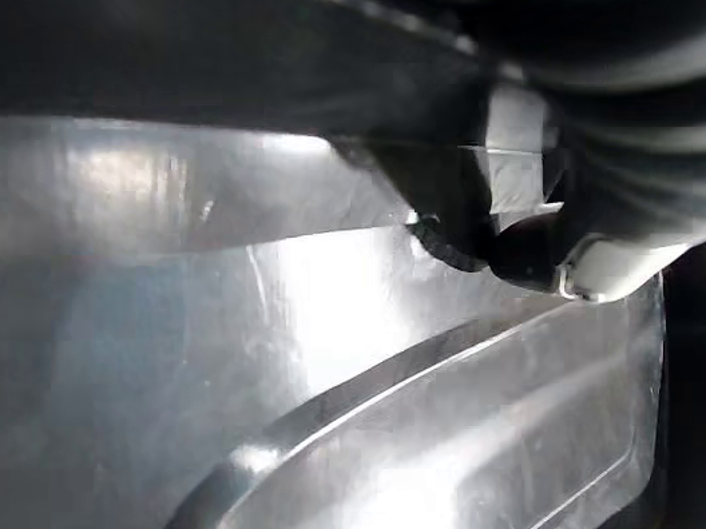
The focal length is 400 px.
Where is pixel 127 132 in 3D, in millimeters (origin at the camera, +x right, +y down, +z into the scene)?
(-36, -21, 68)

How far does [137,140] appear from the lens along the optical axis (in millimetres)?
68

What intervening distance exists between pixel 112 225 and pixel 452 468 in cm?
9.8

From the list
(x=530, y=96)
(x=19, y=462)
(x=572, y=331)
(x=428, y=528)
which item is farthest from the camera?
(x=572, y=331)

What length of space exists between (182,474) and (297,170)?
61mm

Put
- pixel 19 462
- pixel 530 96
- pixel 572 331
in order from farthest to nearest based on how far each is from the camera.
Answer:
pixel 572 331 > pixel 530 96 > pixel 19 462

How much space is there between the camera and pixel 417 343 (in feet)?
0.318

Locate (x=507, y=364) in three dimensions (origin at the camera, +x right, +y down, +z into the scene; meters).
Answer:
(0.046, 0.030, 0.118)

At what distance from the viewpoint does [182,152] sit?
0.072 metres

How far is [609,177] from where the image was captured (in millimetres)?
67

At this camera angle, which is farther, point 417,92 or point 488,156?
point 488,156

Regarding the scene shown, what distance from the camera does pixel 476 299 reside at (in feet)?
0.354

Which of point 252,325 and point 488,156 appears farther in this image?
point 488,156

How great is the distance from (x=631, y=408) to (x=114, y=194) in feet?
0.659

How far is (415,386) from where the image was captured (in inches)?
3.85

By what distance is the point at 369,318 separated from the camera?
0.090 metres

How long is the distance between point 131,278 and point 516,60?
71mm

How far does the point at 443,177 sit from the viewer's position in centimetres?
9.8

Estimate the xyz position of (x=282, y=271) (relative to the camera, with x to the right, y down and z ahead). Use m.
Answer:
(-0.014, 0.001, 0.081)

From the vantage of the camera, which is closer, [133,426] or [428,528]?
[133,426]

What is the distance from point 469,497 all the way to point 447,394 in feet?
0.108

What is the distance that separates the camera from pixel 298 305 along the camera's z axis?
8.2cm

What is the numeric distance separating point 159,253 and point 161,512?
45 millimetres
